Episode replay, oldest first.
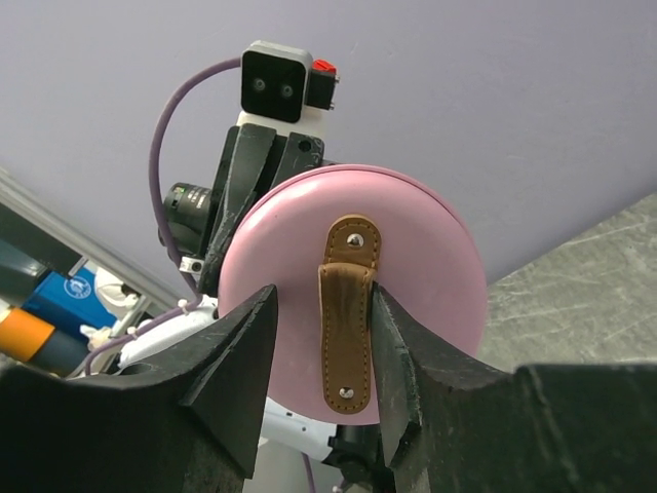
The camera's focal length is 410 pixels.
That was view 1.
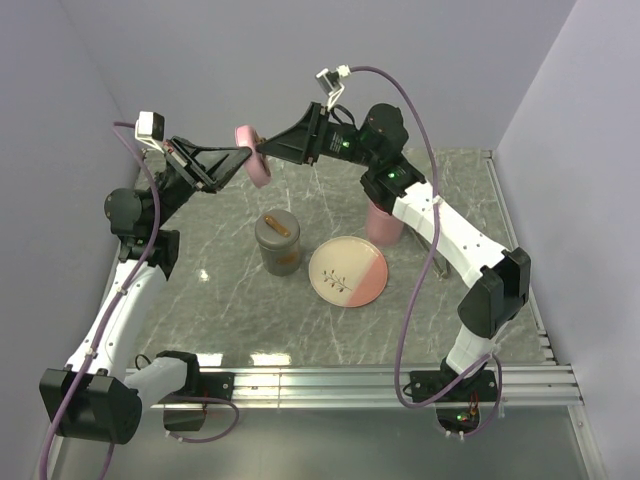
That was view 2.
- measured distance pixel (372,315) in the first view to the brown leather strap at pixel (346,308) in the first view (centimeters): 1.0
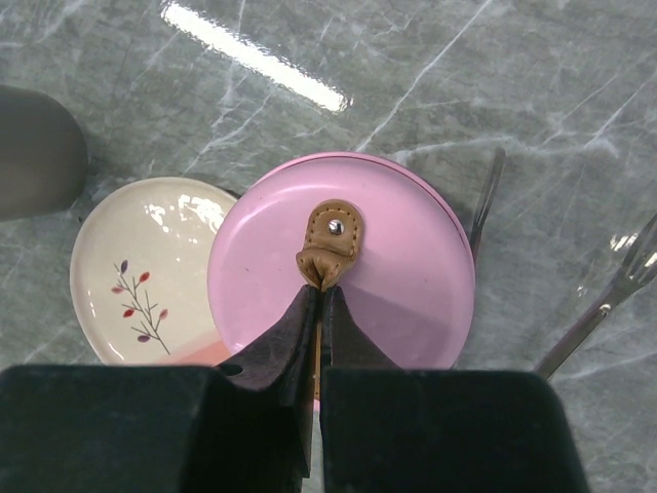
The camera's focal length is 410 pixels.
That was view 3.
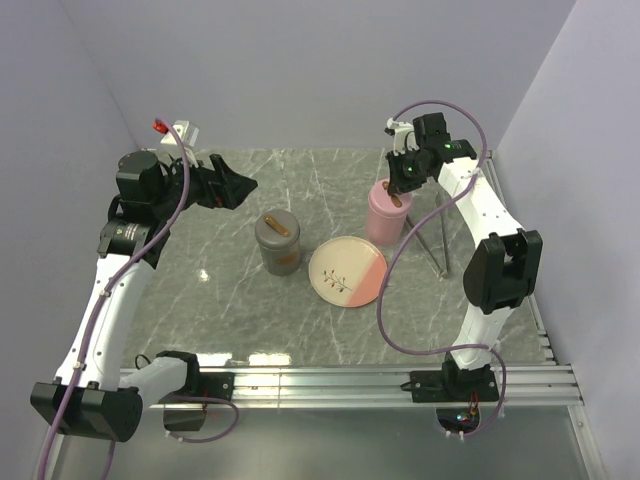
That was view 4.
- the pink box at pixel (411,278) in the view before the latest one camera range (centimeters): 14.8
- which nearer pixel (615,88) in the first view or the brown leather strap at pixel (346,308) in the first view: brown leather strap at pixel (346,308) in the first view
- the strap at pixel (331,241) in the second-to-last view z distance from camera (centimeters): 14.3
